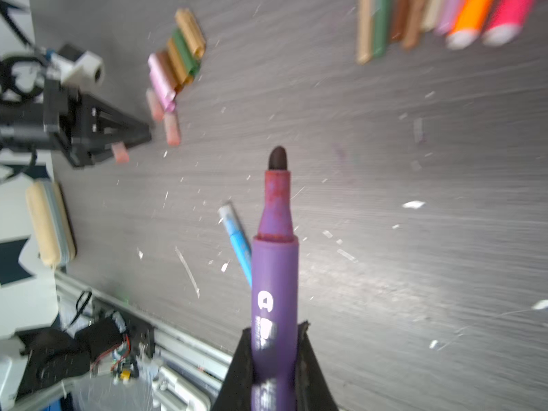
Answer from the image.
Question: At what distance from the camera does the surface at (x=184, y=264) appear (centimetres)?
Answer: About 34.7 centimeters

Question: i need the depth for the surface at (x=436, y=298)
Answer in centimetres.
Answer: About 19.3 centimeters

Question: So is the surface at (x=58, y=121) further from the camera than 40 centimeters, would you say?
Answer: No

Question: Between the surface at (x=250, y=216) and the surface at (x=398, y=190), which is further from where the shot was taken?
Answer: The surface at (x=250, y=216)

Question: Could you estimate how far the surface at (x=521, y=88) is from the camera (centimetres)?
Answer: About 15.7 centimeters

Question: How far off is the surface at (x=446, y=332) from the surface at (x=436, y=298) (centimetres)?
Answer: About 2.7 centimeters

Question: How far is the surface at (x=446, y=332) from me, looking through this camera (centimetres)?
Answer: About 19.2 centimeters

